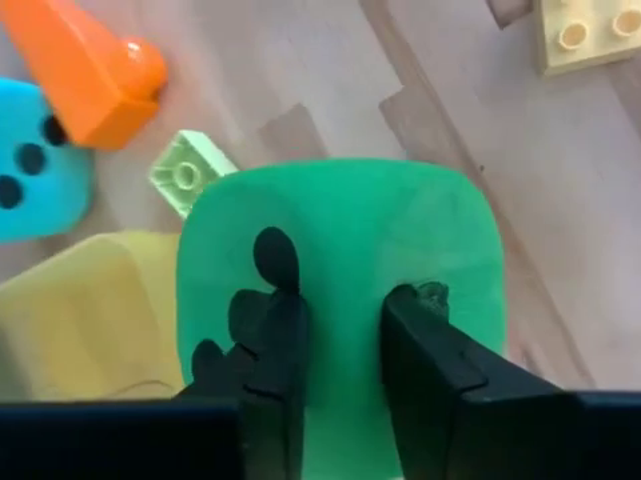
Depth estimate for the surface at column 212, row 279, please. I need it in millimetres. Looks like 121 mm.
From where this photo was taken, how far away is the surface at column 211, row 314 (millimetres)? That's 122 mm.
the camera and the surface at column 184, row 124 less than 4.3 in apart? no
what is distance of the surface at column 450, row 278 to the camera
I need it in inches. I'd say 4.3 in.
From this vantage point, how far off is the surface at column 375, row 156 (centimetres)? It's about 20.1 cm away.
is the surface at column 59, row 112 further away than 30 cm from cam no
